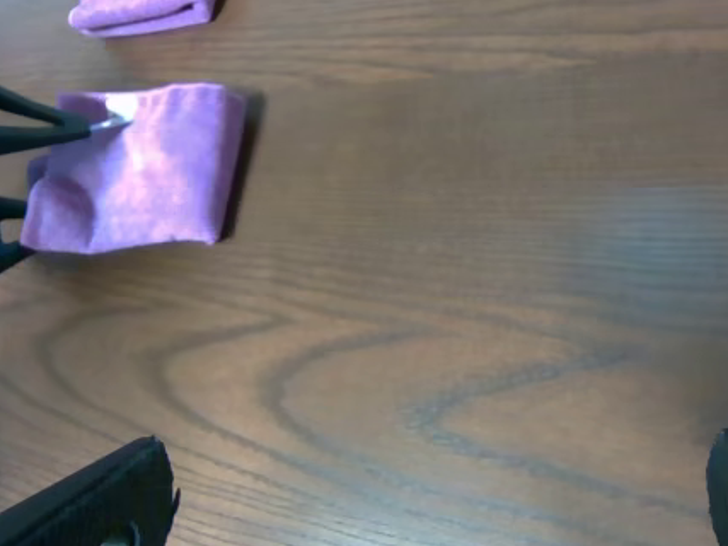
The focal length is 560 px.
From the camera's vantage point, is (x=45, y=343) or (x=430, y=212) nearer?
(x=430, y=212)

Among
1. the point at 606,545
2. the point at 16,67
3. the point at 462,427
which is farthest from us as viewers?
the point at 16,67

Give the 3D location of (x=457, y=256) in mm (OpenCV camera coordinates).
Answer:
(54, -9, 310)

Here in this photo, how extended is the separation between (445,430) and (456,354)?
0.040m

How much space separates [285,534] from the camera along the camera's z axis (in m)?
0.290

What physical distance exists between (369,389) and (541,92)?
0.673ft

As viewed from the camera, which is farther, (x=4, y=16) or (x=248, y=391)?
(x=4, y=16)

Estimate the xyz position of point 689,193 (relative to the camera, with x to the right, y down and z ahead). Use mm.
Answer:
(167, -41, 265)

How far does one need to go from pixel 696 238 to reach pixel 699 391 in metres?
0.076

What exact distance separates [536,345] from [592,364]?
2.9 centimetres

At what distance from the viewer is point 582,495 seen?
23.4cm

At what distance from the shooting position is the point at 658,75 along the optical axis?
298mm

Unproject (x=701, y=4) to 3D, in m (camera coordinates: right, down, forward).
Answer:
(0.200, -0.159, 0.304)

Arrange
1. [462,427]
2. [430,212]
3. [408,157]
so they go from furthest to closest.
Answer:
1. [408,157]
2. [430,212]
3. [462,427]

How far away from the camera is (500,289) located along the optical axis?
11.45 inches

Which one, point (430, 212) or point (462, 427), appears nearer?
point (462, 427)

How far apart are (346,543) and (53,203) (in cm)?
30.2

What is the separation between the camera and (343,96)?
0.402 metres

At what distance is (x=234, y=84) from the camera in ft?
1.519

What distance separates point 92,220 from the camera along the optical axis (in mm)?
403

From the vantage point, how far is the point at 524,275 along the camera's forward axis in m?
0.288

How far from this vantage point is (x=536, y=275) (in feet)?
0.935

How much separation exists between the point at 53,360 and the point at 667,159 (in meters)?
0.424
